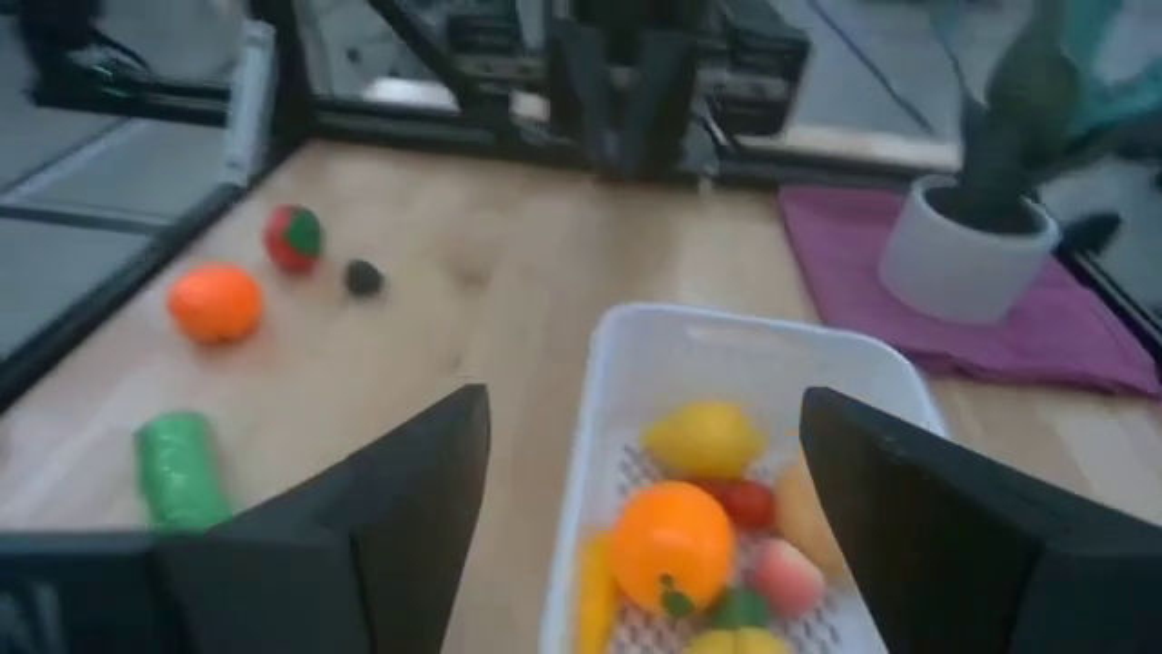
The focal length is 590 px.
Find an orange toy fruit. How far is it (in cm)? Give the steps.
Pixel: (672, 553)
Edges: (672, 482), (672, 616)
Size in pixels = 616 - 482 = 134 px
True size ≈ 5.5 cm
Depth = focal length · true size / size in pixels = 590 · 5.5 / 134 = 24.2 cm
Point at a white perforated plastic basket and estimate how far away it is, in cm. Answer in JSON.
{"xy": [676, 355], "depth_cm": 30.7}
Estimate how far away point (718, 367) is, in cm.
31.0
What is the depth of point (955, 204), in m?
0.435
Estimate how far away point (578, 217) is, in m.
0.527
